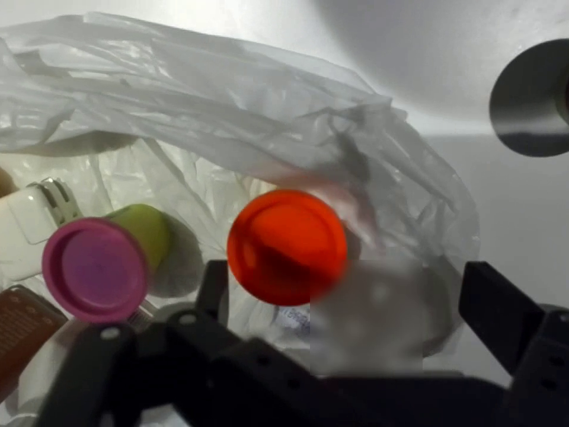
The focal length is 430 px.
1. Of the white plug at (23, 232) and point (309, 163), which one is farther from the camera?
the white plug at (23, 232)
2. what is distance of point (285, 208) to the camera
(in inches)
about 7.1in
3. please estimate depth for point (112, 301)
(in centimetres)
about 20.3cm
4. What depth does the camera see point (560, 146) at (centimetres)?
about 21.5cm
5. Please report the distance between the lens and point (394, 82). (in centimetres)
about 21.2cm
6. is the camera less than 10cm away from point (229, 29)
no
